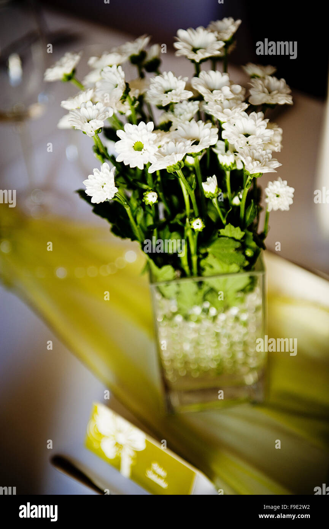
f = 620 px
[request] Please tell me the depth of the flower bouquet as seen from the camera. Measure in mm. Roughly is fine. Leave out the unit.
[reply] 448
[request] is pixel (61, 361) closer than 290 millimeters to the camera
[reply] no
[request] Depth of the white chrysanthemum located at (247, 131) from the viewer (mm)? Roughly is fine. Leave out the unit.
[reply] 420
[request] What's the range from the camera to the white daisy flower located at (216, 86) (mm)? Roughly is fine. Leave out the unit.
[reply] 450
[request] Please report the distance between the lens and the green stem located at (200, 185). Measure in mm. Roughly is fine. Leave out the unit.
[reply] 455
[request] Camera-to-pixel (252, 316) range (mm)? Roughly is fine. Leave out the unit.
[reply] 531
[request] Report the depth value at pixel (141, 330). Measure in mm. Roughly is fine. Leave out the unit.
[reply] 648
